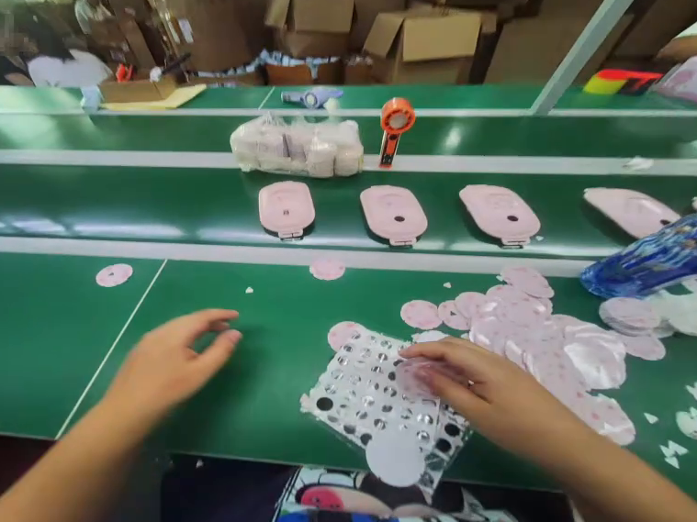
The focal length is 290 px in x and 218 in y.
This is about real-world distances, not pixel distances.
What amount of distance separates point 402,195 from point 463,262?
191mm

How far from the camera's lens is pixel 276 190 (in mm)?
529

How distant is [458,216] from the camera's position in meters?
0.55

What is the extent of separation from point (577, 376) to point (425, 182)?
47.8cm

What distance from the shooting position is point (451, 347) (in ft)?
0.78

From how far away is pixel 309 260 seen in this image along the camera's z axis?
0.43 metres

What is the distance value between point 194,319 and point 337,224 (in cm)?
33.2

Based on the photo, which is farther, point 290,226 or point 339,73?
point 339,73

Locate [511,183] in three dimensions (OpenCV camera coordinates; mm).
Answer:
(333, -214, 655)

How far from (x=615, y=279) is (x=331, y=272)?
1.165ft

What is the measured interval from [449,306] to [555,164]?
57.5 centimetres

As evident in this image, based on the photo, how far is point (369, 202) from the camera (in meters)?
0.52

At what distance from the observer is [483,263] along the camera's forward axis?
0.46m

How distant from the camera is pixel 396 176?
0.63 meters

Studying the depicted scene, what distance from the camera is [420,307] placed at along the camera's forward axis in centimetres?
39.0

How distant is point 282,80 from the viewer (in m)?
1.82

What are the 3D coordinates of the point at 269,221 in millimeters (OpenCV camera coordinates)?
(-135, -88, 478)

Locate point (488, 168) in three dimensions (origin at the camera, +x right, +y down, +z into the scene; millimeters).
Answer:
(299, -266, 677)

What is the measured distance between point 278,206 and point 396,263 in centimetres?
23.8
